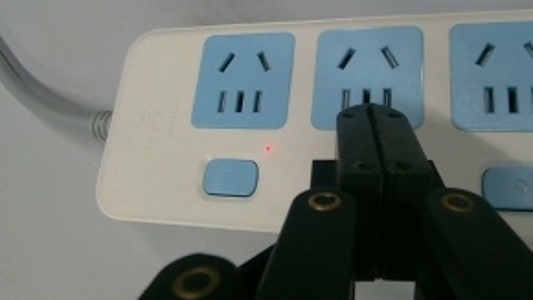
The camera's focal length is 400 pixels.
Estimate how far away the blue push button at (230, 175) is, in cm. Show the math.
Physical size ≈ 1.1 cm
Edge pixels: (230, 159), (230, 196)
Size in pixels = 196 - 159 = 37 px
Distance = focal length × physical size / size in pixels = 400 × 1.1 / 37 = 11.9 cm
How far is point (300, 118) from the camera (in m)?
0.125
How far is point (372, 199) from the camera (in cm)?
7.4
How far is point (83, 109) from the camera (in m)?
0.182
